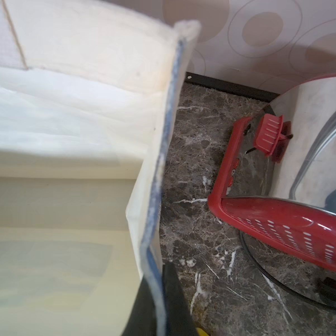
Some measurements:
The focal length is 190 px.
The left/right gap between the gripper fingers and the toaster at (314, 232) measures 14.1 cm right.
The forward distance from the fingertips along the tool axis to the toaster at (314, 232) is 6.8 cm.
